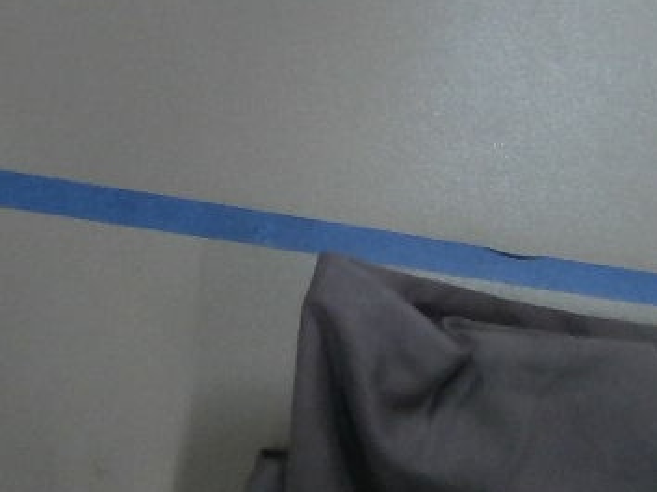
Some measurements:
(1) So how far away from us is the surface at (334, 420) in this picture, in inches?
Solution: 8.3 inches
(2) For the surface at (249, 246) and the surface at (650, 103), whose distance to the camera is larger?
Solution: the surface at (650, 103)
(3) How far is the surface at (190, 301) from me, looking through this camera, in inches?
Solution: 8.8 inches
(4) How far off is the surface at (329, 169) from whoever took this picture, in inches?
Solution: 9.5 inches
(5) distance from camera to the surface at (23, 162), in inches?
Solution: 9.0 inches
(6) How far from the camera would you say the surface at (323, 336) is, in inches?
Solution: 8.6 inches
